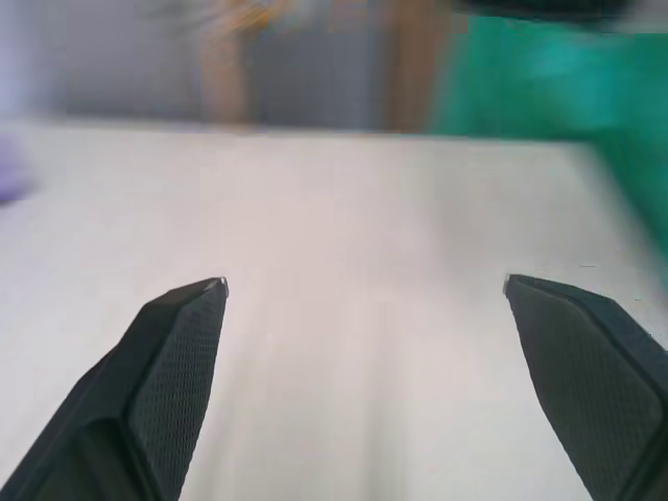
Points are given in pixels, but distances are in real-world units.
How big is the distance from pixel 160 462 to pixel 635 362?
0.074 meters

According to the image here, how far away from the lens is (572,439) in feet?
0.247

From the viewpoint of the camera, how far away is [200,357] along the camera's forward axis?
82 mm

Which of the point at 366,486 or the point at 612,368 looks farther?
the point at 366,486

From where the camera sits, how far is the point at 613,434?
65mm

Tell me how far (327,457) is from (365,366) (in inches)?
2.24

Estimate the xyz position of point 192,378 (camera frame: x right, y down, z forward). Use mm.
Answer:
(-27, 24, 77)

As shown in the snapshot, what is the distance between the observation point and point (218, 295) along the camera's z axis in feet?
0.319

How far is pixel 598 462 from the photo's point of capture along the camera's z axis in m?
0.068

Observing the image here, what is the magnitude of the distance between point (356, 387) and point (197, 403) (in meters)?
0.163

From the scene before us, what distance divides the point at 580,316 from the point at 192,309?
71 mm

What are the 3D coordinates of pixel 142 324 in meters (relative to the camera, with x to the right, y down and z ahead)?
(-0.033, 0.012, 0.071)

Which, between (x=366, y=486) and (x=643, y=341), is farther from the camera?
(x=366, y=486)

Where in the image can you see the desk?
(343, 230)

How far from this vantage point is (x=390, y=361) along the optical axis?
242mm

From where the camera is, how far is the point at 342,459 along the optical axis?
199 millimetres

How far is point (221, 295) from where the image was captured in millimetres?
100
